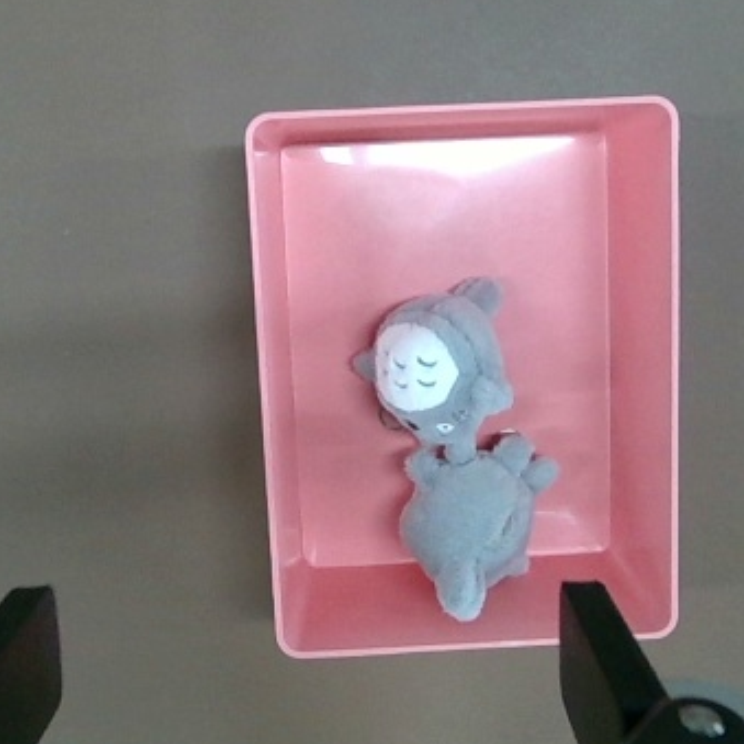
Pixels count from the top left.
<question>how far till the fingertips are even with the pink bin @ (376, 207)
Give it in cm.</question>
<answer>The fingertips would draw level with the pink bin @ (376, 207) after a forward move of 42.0 cm.</answer>
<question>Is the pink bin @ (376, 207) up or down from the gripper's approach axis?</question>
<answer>In the end effector's frame, pointing straight at the pink bin @ (376, 207) requires the gripper to move up.</answer>
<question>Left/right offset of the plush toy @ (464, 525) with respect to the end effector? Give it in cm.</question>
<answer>Lining my fingers up with the plush toy @ (464, 525) takes a sideways move of 7.6 cm right.</answer>
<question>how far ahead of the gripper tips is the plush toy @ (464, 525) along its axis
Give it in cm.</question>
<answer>The plush toy @ (464, 525) lies ahead of the gripper tips, along the gripper axis, by 35.6 cm.</answer>
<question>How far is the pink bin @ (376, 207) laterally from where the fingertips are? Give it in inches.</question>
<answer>The lateral shift required before the jaws line up with the pink bin @ (376, 207) is 0.9 in right.</answer>
